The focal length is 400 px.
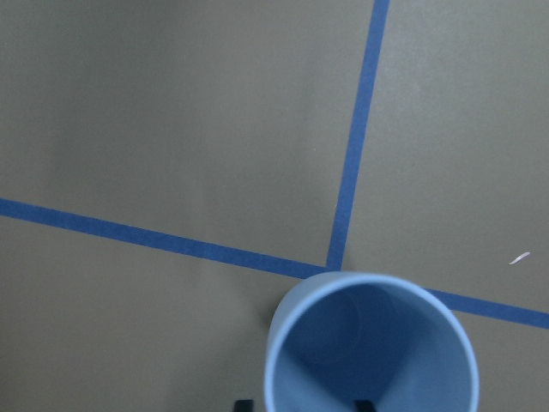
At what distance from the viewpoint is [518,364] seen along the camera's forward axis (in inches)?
9.96

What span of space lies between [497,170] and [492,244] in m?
0.048

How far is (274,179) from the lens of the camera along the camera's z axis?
251mm

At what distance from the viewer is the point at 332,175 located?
9.96 inches

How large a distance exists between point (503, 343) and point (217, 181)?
0.208m

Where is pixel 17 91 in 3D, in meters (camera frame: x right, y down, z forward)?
(-0.158, -0.072, 0.244)

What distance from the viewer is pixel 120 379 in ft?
0.781

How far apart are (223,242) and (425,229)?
128 mm

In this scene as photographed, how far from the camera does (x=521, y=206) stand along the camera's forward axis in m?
0.259

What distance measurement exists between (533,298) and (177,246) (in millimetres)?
229

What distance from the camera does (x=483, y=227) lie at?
257mm

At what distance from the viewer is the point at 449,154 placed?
0.847 ft

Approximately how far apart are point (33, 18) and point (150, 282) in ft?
0.591

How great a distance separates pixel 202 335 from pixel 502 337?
189 millimetres

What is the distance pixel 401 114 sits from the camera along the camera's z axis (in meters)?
0.258

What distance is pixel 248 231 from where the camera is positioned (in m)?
0.248

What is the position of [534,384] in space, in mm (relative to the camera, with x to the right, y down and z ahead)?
(166, 112, 253)

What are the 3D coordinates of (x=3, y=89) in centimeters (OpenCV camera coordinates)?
(-16.7, -7.3, 24.4)
